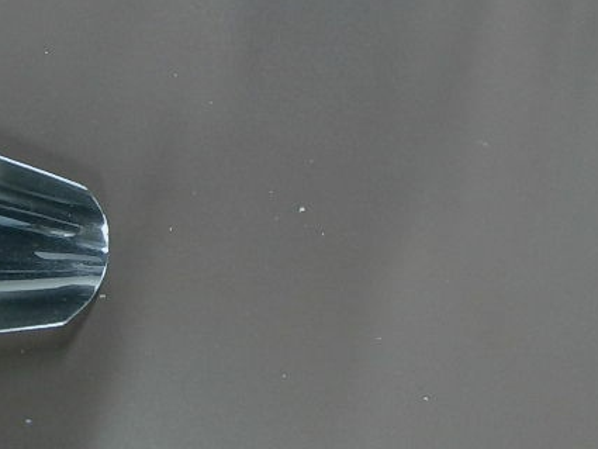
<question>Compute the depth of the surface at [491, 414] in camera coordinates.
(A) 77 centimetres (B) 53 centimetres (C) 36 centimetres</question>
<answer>C</answer>
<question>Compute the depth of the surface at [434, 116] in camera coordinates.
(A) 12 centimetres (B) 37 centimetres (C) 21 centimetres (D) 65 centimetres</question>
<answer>B</answer>
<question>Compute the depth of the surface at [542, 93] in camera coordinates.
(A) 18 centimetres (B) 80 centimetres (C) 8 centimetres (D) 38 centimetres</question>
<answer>D</answer>
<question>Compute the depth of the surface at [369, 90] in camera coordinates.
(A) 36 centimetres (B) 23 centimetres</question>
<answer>A</answer>
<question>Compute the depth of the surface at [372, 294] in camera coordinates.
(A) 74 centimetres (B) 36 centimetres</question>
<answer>B</answer>
